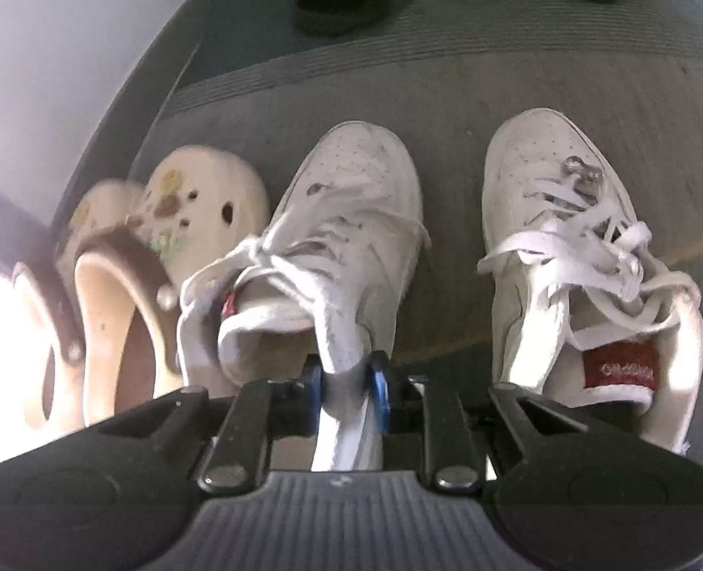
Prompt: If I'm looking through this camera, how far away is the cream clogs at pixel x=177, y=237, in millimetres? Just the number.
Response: 244

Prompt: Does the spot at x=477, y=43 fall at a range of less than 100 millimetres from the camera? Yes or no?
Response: no

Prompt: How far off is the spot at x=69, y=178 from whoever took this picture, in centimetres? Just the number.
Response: 35.2

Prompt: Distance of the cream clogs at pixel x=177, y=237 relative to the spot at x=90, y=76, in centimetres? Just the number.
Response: 33.1

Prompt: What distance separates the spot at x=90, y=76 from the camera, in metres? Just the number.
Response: 0.362

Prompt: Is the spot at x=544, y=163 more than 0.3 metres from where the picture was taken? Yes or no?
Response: no

